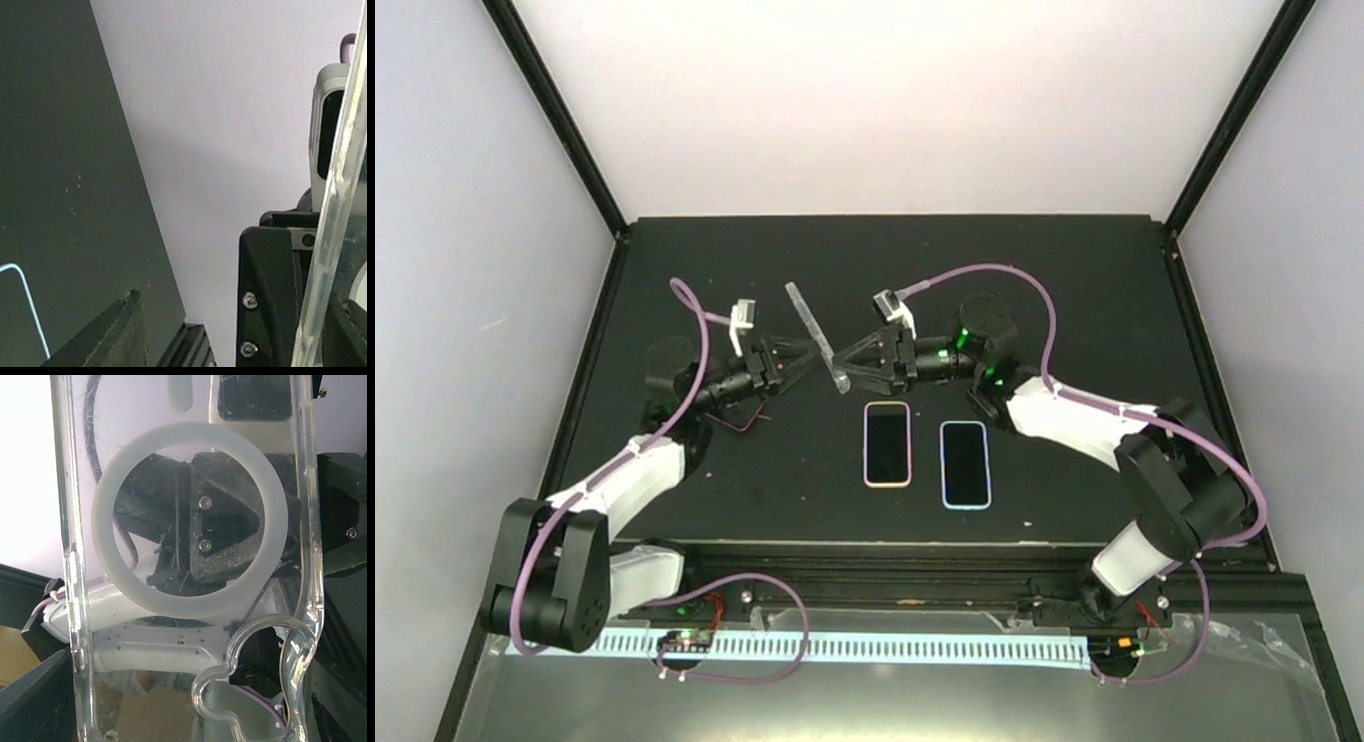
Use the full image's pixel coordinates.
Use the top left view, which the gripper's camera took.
estimated 3D distance, pixel (x=170, y=316) to pixel (x=327, y=242): 26 inches
line length the case located at (x=348, y=185) to pixel (x=106, y=189): 22 inches
camera proximity pixel (x=268, y=225) vs pixel (x=106, y=189): pixel (x=268, y=225)
pixel (x=254, y=185) ↔ pixel (x=55, y=105) distance: 15 inches
pixel (x=254, y=185) distance to camera: 32 inches
pixel (x=327, y=242)/pixel (x=170, y=316) farther from lens: pixel (x=170, y=316)
depth at the case located at (x=348, y=185): 3 inches
line length pixel (x=132, y=364) to pixel (x=268, y=225): 5 inches
